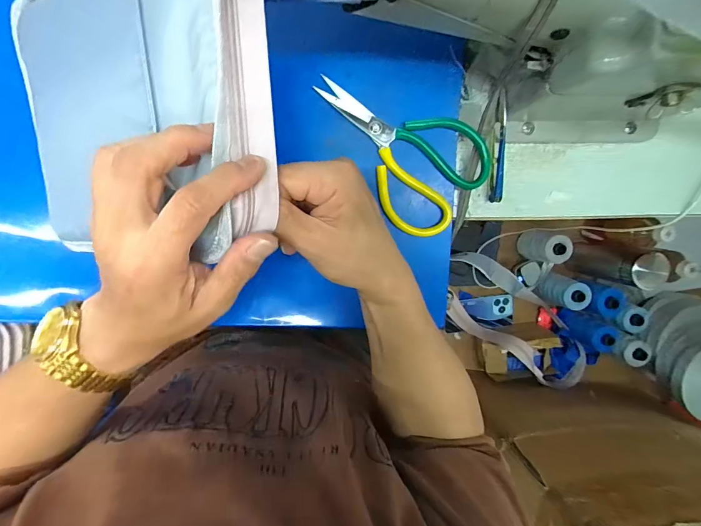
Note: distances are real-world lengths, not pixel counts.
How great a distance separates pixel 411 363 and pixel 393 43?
0.994 ft

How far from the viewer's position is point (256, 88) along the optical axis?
20.8 centimetres

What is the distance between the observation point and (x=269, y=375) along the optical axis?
333 millimetres

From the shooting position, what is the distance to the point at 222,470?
22.9 centimetres

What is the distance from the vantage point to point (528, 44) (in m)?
0.265

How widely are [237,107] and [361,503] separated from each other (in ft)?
0.825

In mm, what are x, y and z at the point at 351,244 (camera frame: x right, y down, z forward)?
(1, -12, 236)

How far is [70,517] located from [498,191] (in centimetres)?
42.7

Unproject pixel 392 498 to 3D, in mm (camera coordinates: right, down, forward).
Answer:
(29, 161, 246)

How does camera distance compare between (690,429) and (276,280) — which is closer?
(276,280)

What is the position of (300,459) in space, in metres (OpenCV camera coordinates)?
(-0.035, 0.137, 0.252)

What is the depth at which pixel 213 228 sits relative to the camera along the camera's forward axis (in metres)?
0.208

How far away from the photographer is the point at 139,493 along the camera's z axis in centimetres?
20.7

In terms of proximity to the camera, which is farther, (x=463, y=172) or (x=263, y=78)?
(x=463, y=172)

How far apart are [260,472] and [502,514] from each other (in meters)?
0.183

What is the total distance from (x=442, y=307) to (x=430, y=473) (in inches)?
6.58

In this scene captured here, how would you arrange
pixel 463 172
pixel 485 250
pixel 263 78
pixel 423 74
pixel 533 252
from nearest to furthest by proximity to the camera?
pixel 263 78, pixel 423 74, pixel 463 172, pixel 533 252, pixel 485 250

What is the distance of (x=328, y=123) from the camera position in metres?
0.374

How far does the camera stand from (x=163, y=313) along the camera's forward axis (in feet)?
0.670

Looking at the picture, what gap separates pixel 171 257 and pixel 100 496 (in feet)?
0.479

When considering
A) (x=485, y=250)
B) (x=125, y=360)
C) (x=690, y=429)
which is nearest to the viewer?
(x=125, y=360)

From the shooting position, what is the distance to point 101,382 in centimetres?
24.0

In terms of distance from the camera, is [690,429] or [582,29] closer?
[582,29]
